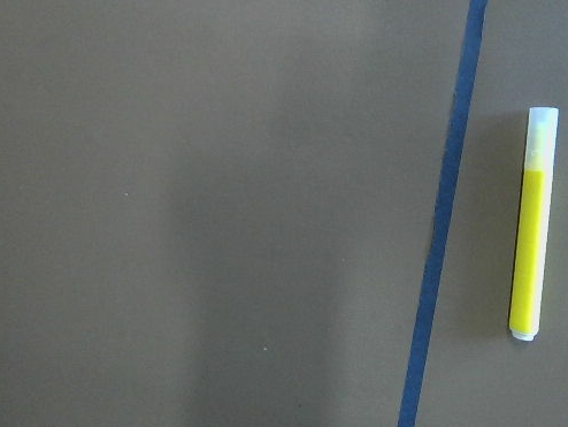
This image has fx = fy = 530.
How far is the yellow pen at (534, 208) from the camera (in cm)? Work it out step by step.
Physical span ≈ 13.3 cm
Endpoints: (522, 340), (544, 107)
Span in the image = √((544 − 522)² + (340 − 107)²) = 234 px
Distance from the camera = focal length × physical span / span in the image = 530 × 13.3 / 234 = 30.1 cm
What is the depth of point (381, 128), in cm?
31.9
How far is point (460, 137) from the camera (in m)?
0.314
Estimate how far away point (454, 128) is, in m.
0.314
